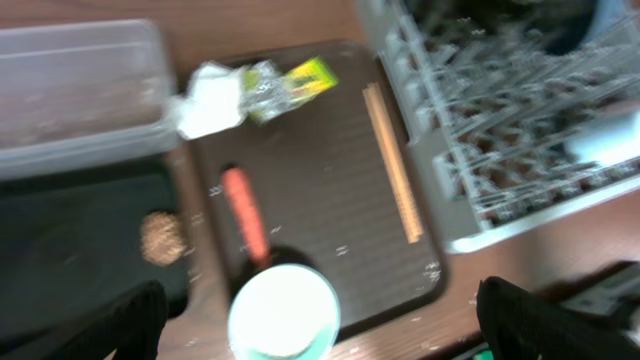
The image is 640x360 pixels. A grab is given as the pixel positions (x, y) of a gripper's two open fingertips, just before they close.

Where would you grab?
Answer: [[139, 240], [192, 235]]

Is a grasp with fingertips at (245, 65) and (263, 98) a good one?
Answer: Yes

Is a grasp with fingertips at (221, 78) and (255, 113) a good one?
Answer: No

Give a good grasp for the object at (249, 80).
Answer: [[242, 67], [268, 90]]

